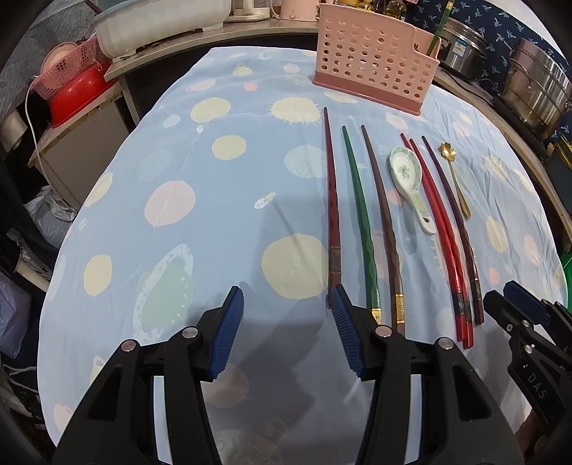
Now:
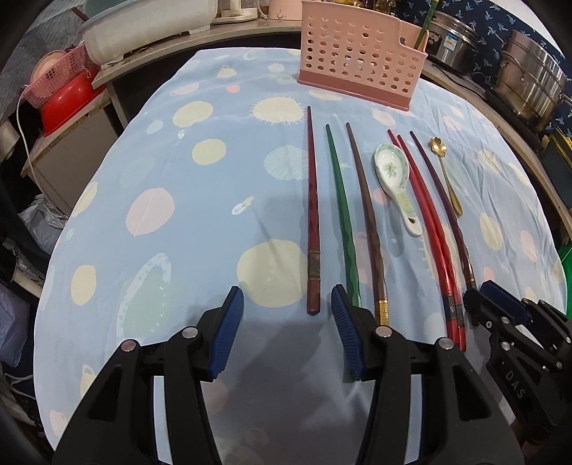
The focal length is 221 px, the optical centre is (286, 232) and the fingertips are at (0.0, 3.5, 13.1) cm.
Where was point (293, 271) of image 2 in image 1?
[316, 265]
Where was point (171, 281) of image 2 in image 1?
[192, 273]
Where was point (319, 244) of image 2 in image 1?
[340, 240]
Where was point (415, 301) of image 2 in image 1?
[428, 297]
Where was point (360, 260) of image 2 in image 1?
[377, 256]
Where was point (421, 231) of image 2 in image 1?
[434, 230]
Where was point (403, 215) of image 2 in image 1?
[418, 214]
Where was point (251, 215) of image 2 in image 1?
[274, 210]
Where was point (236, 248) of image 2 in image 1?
[259, 241]
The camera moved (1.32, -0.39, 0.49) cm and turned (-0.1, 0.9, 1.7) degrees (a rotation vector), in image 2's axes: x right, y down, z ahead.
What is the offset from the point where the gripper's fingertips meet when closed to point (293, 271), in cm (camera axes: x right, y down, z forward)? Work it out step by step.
Match in image 1: (316, 265)
Lens distortion: small
Without the rotation = (316, 265) rotated by (0.1, -0.9, -1.7) degrees = (313, 264)
Parallax in x = 313 - 293 = 20 px
Pixels from centre = 313 - 286 = 27 px
Depth = (focal length · move right - pixels from centre · move ahead) / parallax = (221 · 1.32 - 27 · 0.49) / 20 = (291.72 - 13.23) / 20 = 278.49 / 20 = 13.9 cm
Right of the camera = (x - centre x) · depth / focal length = (293 - 286) · 13.9 / 221 = 0.4 cm
Down from the camera = (y - centre y) · depth / focal length = (271 - 232) · 13.9 / 221 = 2.5 cm
Offset = (right, down, depth) - fingertips = (0.4, 2.5, 13.9) - (0.0, 3.5, 13.1) = (0.4, -1.0, 0.8) cm
Between the fingers? maybe
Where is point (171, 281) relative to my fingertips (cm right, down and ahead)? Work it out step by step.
Match in image 1: (192, 273)
Lens distortion: too large to triangulate
Depth ≈ 12.7 cm
Right of the camera ≈ -7.5 cm
Down from the camera ≈ 3.2 cm
Offset = (right, down, depth) - fingertips = (-7.5, 3.2, 12.7) - (0.0, 3.5, 13.1) = (-7.5, -0.3, -0.4) cm
Between the fingers? no
